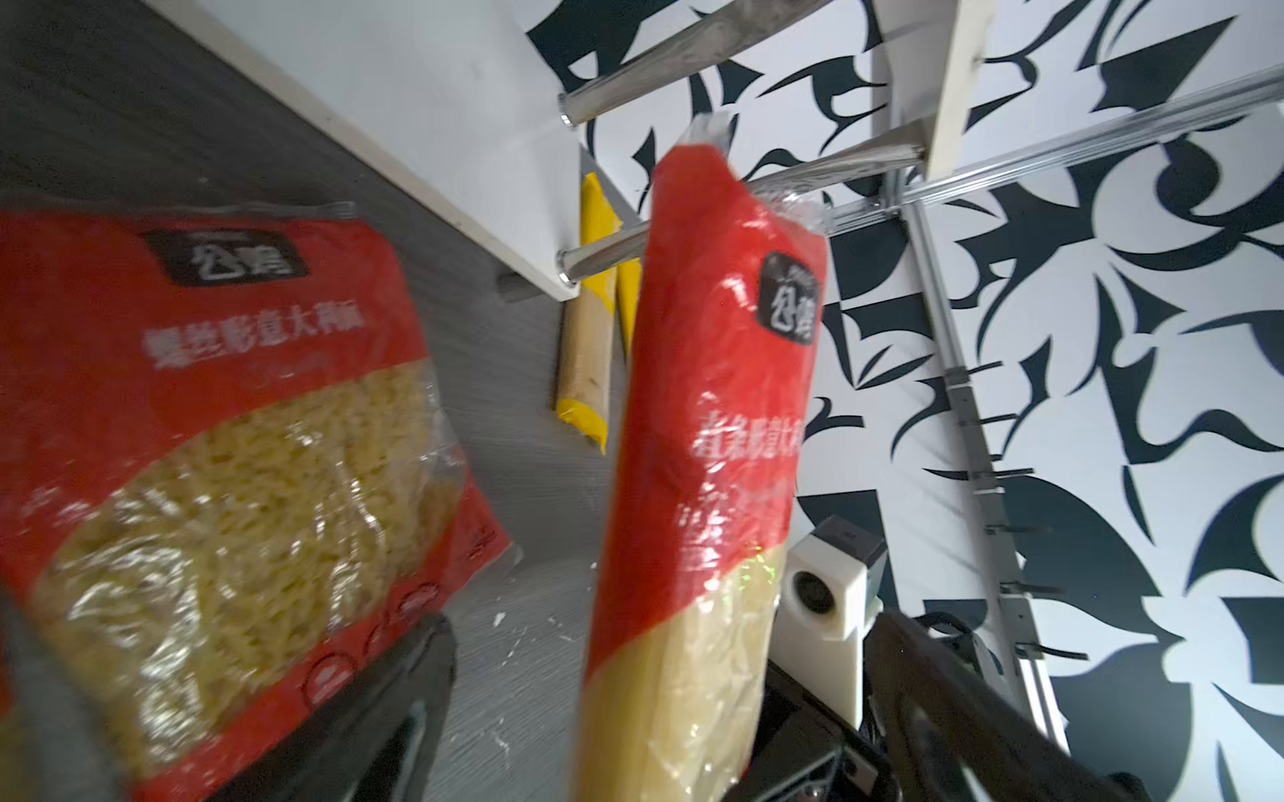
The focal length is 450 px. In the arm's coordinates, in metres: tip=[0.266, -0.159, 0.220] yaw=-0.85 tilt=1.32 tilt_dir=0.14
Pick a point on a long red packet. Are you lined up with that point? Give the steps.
Long red packet: pixel (709, 450)
Spot straight below the gripper: (192, 643)
Gap right in the picture: about 0.017 m
Gap up in the picture: about 0.044 m
Picture right, in the arm's axes = (cos(yaw), sin(yaw)) = (cos(-0.85), sin(-0.85)) = (0.660, -0.751)
Picture up, in the arm's axes = (-sin(yaw), cos(yaw)) = (0.751, 0.660)
Move = gap right * picture right + gap up * picture up = 0.017 * (0.660, -0.751) + 0.044 * (0.751, 0.660) = (0.044, 0.016) m
Target = tip + move = (0.266, -0.159) + (0.044, 0.016) = (0.310, -0.143) m
Length of the move = sqrt(0.044^2 + 0.016^2) = 0.047 m
Lined up (within 0.02 m)? 0.047 >= 0.02, so no
